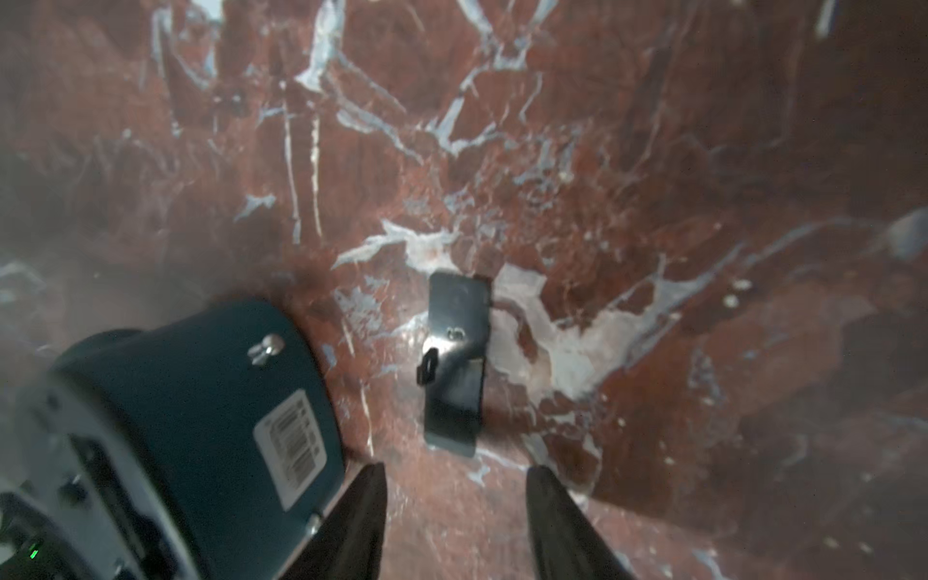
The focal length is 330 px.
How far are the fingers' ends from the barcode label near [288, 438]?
5 cm.

